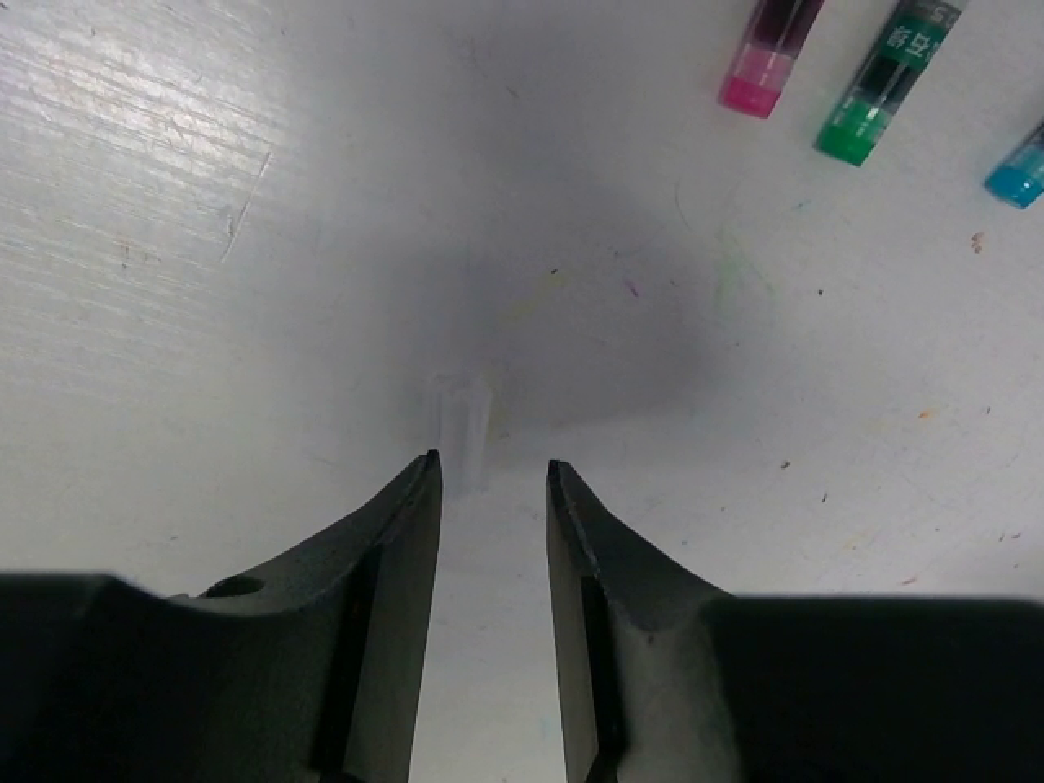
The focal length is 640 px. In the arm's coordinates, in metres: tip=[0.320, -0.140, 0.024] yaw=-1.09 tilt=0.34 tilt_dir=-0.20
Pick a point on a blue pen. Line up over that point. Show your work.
Blue pen: pixel (1017, 183)
Spot straight below the gripper: (483, 429)
Gap right in the image ≈ 0.119 m
Gap up in the image ≈ 0.059 m
Image right, in the arm's axes = (cos(yaw), sin(yaw)) = (cos(-1.09), sin(-1.09)) = (0.462, -0.887)
Image up, in the arm's axes = (-sin(yaw), cos(yaw)) = (0.887, 0.462)
Move = gap right · image right + gap up · image up = 0.119 · (0.462, -0.887) + 0.059 · (0.887, 0.462) = (0.107, -0.078) m
Goal = tip + move = (0.320, -0.140) + (0.107, -0.078) = (0.427, -0.218) m
Length of the move = √(0.107² + (-0.078)²) = 0.132 m
Lined up already (within 0.02 m)? 0.132 ≥ 0.02, so no
